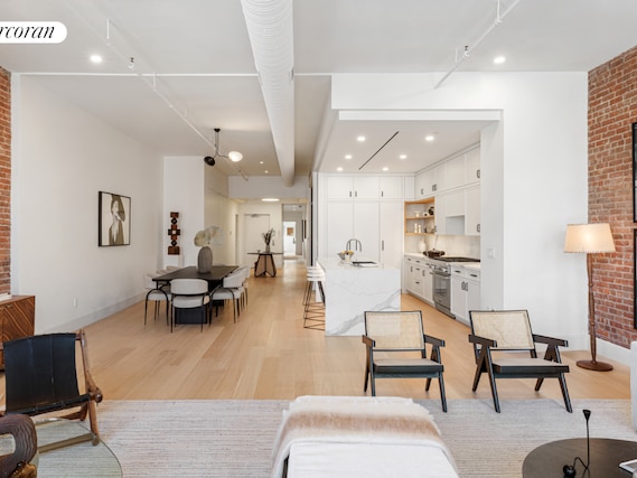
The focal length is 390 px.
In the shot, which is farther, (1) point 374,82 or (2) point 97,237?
(2) point 97,237

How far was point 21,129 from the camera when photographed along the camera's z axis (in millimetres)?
4509

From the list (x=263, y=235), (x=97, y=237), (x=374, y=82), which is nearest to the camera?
(x=374, y=82)

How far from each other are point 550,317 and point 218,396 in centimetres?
392

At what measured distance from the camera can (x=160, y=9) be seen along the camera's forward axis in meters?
3.23

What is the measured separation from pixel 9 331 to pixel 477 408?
445 cm

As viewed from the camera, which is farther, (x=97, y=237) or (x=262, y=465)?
(x=97, y=237)

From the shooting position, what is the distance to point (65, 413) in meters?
3.05

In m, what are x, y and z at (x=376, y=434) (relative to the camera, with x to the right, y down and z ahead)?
(0.27, 0.91, 1.83)

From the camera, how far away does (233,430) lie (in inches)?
109

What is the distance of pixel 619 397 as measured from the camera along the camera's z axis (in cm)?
348

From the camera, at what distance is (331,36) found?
3730 millimetres

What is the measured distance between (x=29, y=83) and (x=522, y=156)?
5.99 meters

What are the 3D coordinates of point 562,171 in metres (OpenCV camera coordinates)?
(2.88, -0.80, 4.75)

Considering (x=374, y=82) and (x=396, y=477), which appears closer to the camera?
(x=396, y=477)

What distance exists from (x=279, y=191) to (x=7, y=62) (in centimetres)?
828

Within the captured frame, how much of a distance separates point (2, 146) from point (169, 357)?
10.1ft

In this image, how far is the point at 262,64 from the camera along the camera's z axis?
329 cm

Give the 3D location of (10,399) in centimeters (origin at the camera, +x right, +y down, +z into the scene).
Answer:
(-186, 97, 229)

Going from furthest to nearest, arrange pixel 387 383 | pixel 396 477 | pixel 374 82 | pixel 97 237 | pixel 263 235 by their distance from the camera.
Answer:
1. pixel 263 235
2. pixel 97 237
3. pixel 374 82
4. pixel 387 383
5. pixel 396 477

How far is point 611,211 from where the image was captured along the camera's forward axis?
4.43m

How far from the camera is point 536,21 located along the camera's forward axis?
357cm

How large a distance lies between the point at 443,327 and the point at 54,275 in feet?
18.2
